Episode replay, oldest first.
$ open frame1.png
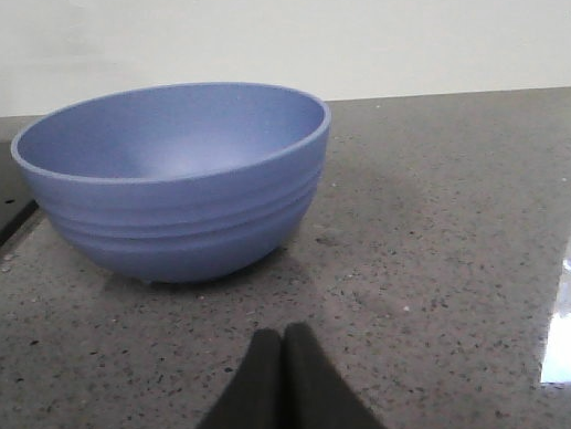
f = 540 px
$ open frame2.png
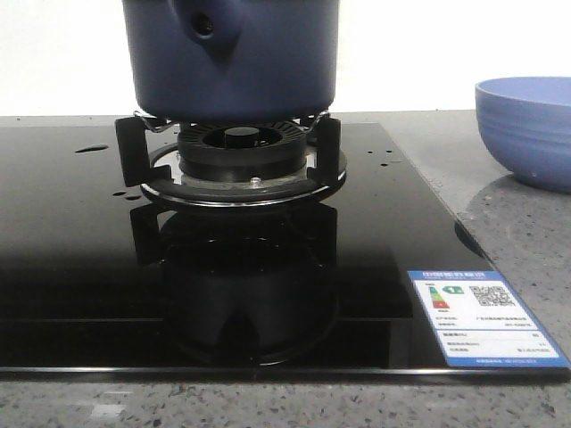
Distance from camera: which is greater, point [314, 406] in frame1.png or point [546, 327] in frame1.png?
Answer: point [546, 327] in frame1.png
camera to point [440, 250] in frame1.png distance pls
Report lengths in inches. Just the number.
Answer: 11.1
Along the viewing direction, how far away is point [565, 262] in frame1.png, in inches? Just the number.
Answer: 10.6
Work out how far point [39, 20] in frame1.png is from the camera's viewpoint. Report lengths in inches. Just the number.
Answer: 20.8
